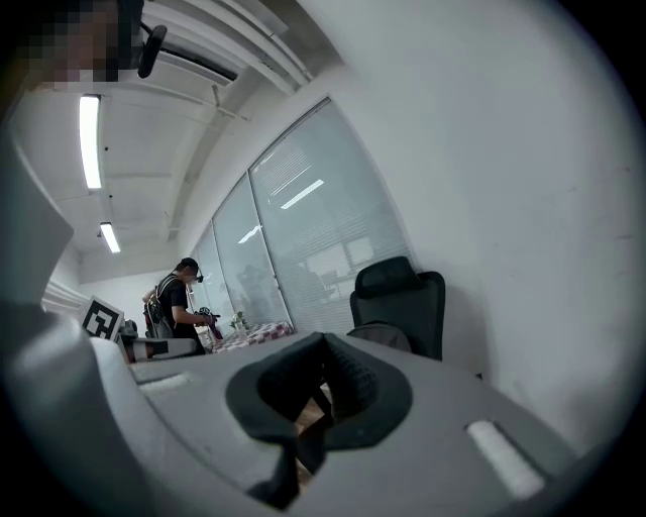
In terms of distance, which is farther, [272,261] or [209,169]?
[209,169]

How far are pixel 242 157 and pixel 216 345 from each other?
205.8cm

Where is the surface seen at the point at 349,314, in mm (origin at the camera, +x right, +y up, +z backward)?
(181, -388, -1027)

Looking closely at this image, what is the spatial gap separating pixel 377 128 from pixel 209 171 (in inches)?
102.28

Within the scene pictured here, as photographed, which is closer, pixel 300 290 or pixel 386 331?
pixel 386 331

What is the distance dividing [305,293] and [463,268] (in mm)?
1084

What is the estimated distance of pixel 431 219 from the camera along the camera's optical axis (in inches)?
28.12

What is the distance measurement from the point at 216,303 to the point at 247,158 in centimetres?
221.6

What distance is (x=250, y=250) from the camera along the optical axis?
1.50 m

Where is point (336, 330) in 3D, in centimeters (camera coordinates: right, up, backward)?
(9.7, -54.3, -109.5)

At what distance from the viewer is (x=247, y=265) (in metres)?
1.55

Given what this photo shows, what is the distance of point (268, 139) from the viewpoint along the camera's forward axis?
1.27 meters

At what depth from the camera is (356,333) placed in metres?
0.72

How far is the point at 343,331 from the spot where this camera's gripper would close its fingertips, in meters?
1.08

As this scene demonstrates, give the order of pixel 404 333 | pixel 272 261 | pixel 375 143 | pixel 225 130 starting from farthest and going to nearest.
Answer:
pixel 225 130
pixel 272 261
pixel 375 143
pixel 404 333

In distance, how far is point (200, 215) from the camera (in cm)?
221.4

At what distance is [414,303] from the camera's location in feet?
2.16

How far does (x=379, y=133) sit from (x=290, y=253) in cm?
109.2

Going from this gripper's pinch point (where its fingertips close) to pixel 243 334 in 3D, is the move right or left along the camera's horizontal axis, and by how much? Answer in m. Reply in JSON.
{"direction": "left", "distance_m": 0.652}

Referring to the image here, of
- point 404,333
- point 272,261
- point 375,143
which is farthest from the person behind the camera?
point 272,261

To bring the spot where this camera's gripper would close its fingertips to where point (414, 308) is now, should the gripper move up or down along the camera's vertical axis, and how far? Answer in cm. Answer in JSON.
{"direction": "down", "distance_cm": 18.3}

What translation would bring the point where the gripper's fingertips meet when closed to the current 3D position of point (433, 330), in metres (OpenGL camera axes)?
(0.491, -0.263, -0.446)

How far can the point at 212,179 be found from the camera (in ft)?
6.27

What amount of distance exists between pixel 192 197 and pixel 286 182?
2.71m

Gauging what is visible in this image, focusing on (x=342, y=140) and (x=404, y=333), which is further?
(x=342, y=140)

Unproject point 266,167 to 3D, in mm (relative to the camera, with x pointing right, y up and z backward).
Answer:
(-557, 903, -1310)

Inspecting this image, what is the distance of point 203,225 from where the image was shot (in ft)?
7.07
